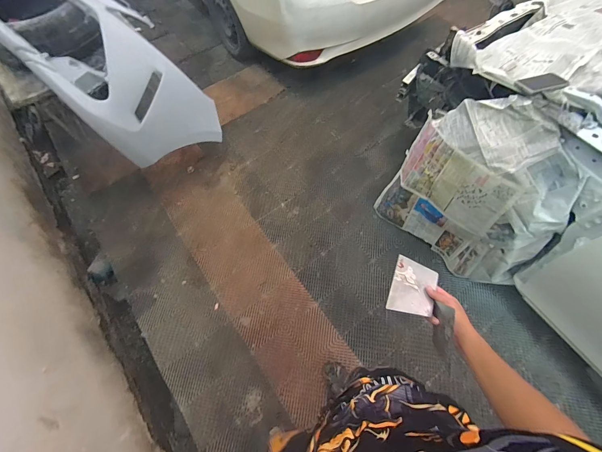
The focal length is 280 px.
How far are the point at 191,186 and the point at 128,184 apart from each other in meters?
0.399

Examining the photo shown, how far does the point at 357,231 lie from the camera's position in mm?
1620

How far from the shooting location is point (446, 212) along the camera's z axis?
1.264 meters

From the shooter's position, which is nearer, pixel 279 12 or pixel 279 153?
pixel 279 12

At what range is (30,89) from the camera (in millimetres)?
1278

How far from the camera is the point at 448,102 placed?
52.65 inches

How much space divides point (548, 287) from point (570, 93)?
0.679 metres

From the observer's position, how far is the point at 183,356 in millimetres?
1342

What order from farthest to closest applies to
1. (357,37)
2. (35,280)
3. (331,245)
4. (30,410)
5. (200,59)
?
1. (200,59)
2. (357,37)
3. (331,245)
4. (35,280)
5. (30,410)

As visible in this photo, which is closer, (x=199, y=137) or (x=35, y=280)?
(x=35, y=280)

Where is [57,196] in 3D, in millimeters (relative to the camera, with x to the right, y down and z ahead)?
(-1688, -203, 1940)

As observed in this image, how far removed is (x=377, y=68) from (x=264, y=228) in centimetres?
160.0

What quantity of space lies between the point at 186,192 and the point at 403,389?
162.8 centimetres

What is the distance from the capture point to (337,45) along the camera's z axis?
1794 mm

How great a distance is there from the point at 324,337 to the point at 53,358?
41.71 inches

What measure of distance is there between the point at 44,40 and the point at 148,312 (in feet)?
4.305

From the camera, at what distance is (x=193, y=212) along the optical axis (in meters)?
1.695

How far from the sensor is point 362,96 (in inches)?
88.84

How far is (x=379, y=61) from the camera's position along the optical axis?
2.187 metres

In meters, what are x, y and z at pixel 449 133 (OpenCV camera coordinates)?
(0.588, -0.364, 1.104)

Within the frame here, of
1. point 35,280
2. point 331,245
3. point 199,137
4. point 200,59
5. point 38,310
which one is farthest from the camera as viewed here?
point 200,59

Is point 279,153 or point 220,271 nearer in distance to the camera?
point 220,271

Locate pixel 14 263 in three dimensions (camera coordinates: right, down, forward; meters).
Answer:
(-1.143, 0.149, 1.114)
